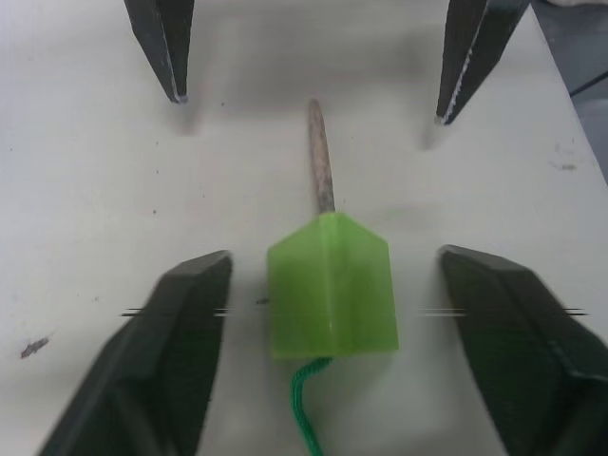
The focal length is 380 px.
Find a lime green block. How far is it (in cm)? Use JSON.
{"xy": [332, 304], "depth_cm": 7.4}
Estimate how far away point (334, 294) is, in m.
0.075
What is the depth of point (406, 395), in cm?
8.9
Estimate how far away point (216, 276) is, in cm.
7.6
